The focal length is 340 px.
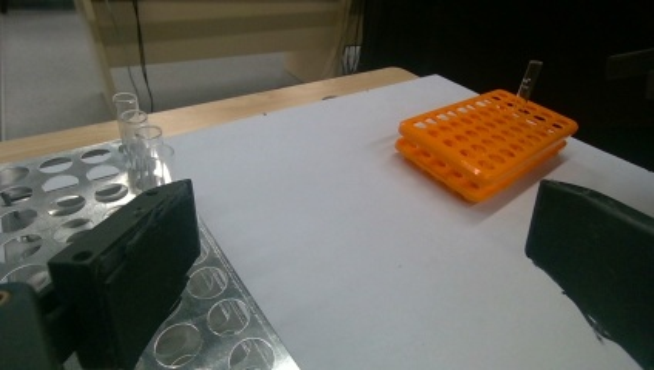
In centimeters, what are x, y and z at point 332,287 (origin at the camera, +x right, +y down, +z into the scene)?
(0.4, 8.0, 26.2)

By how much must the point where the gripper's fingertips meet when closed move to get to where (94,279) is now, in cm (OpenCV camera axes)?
(-4.9, 1.4, -5.6)

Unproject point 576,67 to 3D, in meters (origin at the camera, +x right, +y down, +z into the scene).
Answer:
(0.706, -0.335, 0.940)

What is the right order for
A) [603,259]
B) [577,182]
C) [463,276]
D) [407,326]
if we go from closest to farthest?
1. [603,259]
2. [407,326]
3. [463,276]
4. [577,182]

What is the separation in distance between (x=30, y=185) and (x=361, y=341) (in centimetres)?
23.6

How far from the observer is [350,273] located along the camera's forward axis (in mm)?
275

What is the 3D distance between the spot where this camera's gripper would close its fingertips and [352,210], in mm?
225

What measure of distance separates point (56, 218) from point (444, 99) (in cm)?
55.8

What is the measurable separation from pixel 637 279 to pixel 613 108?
110.4cm

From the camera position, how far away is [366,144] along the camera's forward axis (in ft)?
1.425

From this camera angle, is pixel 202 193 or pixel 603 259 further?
pixel 202 193

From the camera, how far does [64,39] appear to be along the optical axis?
237.2cm

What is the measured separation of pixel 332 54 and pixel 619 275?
77.93 inches

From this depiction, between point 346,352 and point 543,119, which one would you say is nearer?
point 346,352

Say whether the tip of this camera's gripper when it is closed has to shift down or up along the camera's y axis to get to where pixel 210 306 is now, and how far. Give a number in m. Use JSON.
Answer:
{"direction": "down", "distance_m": 0.057}

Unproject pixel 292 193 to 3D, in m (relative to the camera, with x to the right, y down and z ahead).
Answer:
(-0.035, 0.008, 0.342)

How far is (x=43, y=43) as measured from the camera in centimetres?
227.2

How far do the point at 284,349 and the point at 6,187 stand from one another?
0.198 m

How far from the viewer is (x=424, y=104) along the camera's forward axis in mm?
556

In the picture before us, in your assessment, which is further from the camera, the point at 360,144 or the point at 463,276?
the point at 360,144

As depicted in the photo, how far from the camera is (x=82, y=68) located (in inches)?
80.36

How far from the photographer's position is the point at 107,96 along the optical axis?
145.7 cm

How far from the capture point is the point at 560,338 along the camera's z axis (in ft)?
0.830

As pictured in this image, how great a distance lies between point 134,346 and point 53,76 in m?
2.501

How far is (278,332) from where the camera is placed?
0.229m

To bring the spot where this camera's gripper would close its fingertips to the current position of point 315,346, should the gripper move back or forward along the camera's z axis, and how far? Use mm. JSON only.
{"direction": "forward", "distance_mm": 114}

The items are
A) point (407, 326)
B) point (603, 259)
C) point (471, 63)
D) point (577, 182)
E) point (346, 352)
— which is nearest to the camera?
point (603, 259)
